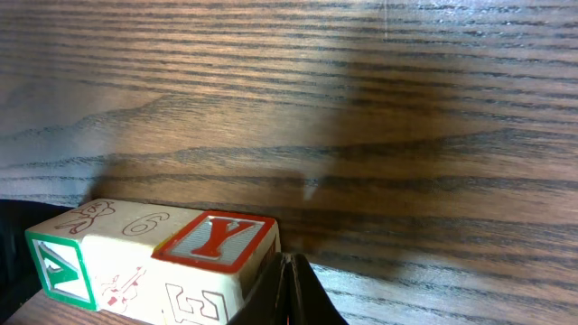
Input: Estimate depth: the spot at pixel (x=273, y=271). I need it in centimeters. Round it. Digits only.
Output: 8
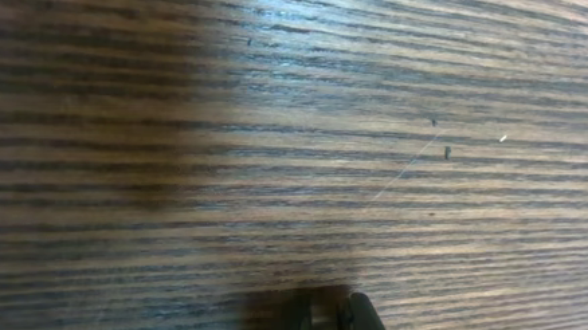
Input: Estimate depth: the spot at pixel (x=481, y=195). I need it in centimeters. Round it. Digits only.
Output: 10
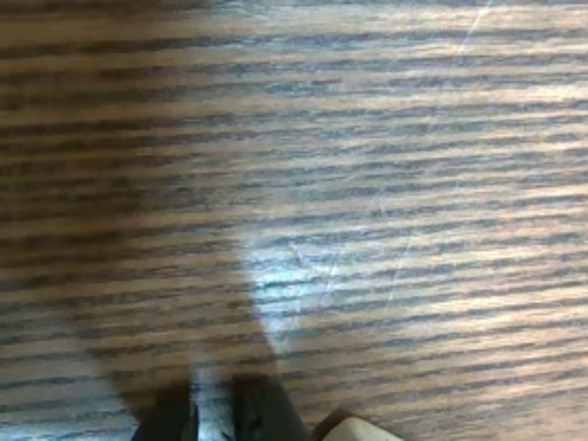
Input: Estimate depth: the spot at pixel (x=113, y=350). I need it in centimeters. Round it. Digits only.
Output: 9
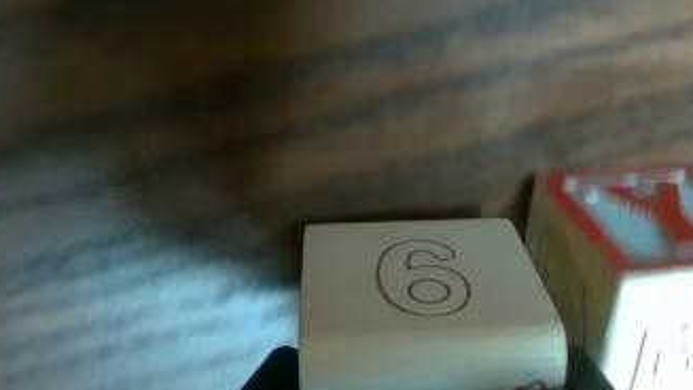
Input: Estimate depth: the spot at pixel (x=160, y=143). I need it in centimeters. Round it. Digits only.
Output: 10
